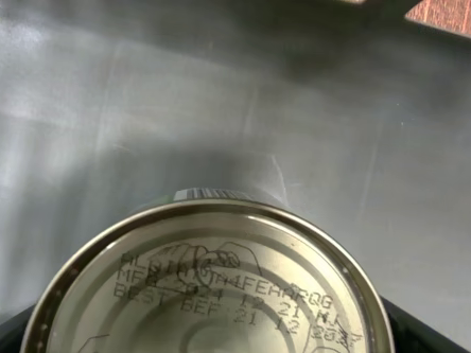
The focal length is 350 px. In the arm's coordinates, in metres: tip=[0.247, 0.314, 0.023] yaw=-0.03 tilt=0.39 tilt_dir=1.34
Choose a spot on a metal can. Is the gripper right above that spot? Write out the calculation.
Metal can: pixel (209, 297)
Where the gripper would land: (211, 313)
Error right in the picture ≈ -0.002 m
Error up in the picture ≈ 0.014 m
Picture right, in the arm's axes = (cos(yaw), sin(yaw)) = (cos(-0.03), sin(-0.03)) = (1.000, -0.030)
Picture up, in the arm's axes = (-sin(yaw), cos(yaw)) = (0.030, 1.000)
Move = error right × picture right + error up × picture up = -0.002 × (1.000, -0.030) + 0.014 × (0.030, 1.000) = (-0.002, 0.014) m
New position = tip + move = (0.247, 0.314) + (-0.002, 0.014) = (0.245, 0.328) m
Distance to move = √((-0.002)² + 0.014²) = 0.014 m
Lined up (within 0.02 m)? 0.014 < 0.02, so yes
